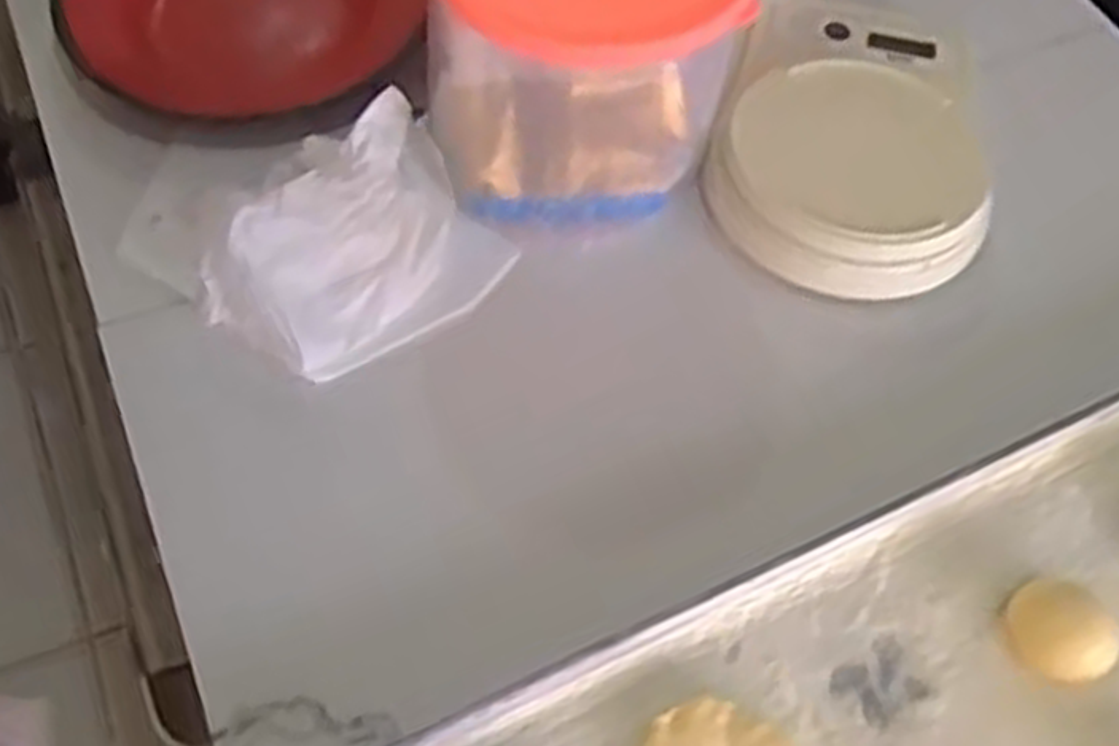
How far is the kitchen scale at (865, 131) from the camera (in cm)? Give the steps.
Endpoints: (846, 5), (846, 300)
Real size ≈ 15.2 cm
Size in the image = 300 − 5 = 295 px
Focal length ≈ 1260 px
Distance from the camera = focal length × real size / size in the image = 1260 × 15.2 / 295 = 64.9 cm
